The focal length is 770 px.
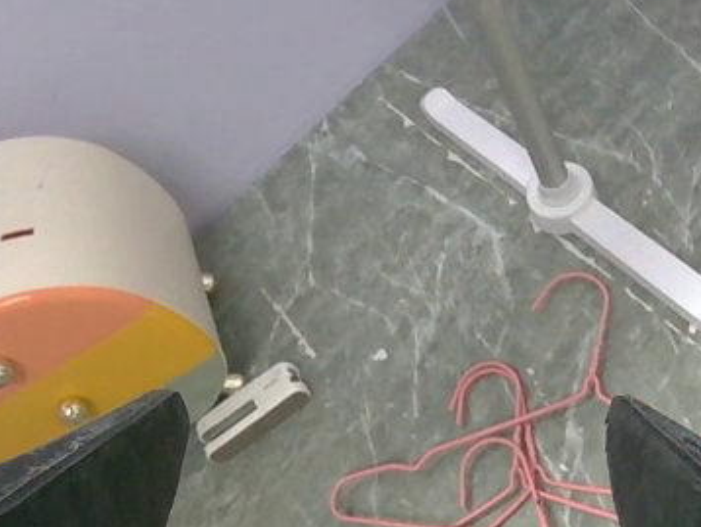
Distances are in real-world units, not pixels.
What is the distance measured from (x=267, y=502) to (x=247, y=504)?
0.064 ft

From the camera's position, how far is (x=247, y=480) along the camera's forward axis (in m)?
0.668

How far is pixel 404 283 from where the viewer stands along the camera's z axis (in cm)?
69.5

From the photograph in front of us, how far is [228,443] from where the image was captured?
0.669 metres

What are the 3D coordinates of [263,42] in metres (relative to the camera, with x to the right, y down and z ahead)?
(-0.081, -0.210, 0.758)

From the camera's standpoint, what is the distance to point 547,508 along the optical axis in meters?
0.544

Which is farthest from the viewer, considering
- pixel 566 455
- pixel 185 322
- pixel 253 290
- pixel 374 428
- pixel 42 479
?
pixel 253 290

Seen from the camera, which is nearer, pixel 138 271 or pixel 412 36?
pixel 138 271

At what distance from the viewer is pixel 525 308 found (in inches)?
24.76

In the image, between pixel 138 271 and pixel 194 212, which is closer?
pixel 138 271

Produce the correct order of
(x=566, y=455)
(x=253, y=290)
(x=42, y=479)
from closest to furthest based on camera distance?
(x=42, y=479), (x=566, y=455), (x=253, y=290)

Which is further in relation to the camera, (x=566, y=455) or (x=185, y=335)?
(x=185, y=335)

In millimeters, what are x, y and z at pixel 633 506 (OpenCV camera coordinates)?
(50, 43, 129)

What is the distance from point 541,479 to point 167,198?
15.96 inches

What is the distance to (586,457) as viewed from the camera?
1.800ft

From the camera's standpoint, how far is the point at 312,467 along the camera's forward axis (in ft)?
2.119

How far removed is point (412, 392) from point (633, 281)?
20.3 cm

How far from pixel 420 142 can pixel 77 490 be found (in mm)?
679

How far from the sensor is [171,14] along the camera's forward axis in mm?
695

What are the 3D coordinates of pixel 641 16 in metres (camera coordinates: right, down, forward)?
(0.277, -0.235, 0.721)

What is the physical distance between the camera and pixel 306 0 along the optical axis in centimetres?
75.9

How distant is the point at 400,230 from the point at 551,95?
0.192 metres

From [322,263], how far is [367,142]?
0.461 ft
